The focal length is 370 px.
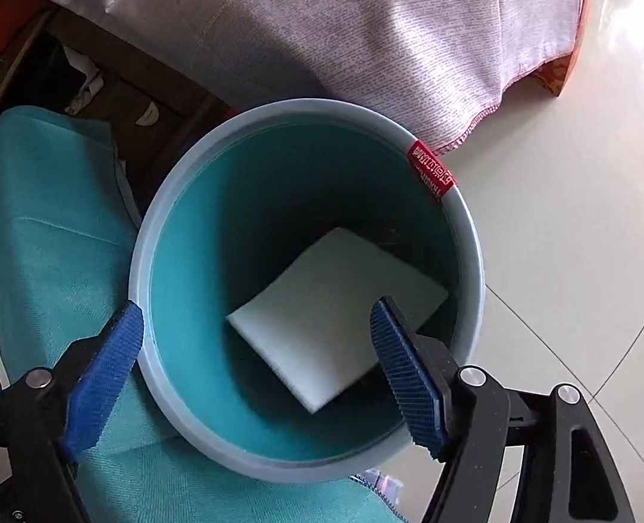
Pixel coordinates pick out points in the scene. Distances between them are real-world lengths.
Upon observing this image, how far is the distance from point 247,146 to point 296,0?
0.106 metres

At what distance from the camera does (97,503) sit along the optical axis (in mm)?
168

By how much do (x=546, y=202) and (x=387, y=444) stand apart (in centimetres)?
52.2

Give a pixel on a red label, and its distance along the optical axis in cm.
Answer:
(433, 172), 17.4 cm

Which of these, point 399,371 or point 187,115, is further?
point 187,115

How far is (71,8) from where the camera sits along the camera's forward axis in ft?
0.898

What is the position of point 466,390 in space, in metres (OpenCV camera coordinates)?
(0.034, 0.030, 0.076)

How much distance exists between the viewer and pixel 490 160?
563mm

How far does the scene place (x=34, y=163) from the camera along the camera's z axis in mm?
323

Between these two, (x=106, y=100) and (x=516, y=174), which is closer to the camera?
(x=106, y=100)

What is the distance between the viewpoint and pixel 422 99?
0.619ft

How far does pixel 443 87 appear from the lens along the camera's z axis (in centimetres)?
19.2

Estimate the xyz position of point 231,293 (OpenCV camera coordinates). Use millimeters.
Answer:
(-85, 32, 343)

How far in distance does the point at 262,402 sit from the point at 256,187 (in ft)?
0.581

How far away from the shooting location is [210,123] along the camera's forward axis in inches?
25.31

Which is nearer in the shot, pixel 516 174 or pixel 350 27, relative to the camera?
pixel 350 27

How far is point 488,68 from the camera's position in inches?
8.25

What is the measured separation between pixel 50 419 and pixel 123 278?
28.4 centimetres

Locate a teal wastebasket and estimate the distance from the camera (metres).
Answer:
(203, 214), 0.280 metres
